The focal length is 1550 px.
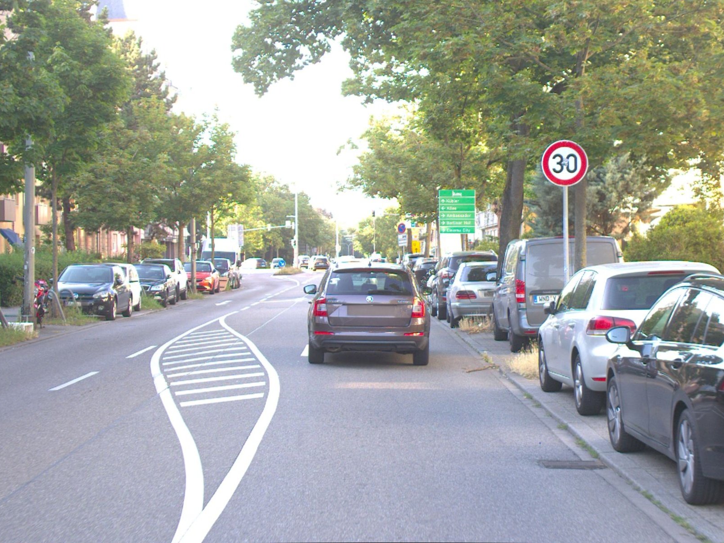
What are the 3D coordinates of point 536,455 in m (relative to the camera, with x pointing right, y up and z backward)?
(1.42, -1.49, -12.61)

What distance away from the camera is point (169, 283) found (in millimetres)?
52052

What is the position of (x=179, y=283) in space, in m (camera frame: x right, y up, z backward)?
(-6.15, -0.40, -52.40)

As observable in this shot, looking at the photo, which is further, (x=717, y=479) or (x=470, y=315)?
(x=470, y=315)

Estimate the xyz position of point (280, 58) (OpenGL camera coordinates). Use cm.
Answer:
(-154, 401, -2933)

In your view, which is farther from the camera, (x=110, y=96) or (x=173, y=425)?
(x=110, y=96)

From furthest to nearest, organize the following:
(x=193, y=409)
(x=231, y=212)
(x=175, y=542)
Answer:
(x=231, y=212) → (x=193, y=409) → (x=175, y=542)

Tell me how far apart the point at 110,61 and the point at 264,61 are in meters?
8.62

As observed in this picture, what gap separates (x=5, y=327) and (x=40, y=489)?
2177cm

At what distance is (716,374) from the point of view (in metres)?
9.47

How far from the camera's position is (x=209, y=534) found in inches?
337

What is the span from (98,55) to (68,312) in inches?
246

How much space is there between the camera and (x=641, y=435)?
12.1 metres

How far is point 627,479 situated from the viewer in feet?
37.6

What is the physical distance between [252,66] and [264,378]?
40.3 ft

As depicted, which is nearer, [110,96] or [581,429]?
[581,429]

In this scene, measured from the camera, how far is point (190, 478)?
10805 millimetres

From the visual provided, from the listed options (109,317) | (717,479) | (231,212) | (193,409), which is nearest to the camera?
(717,479)

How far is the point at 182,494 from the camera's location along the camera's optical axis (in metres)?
10.0

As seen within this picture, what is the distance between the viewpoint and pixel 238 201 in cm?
7469

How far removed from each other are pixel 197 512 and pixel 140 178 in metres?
41.8

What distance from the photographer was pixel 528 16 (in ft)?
71.6

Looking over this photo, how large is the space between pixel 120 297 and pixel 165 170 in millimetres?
10582
